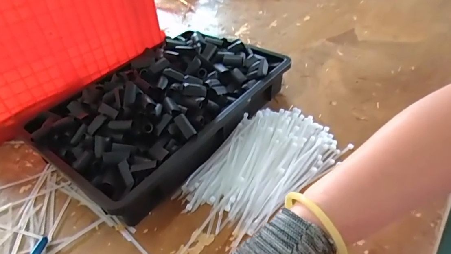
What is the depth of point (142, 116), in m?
0.459
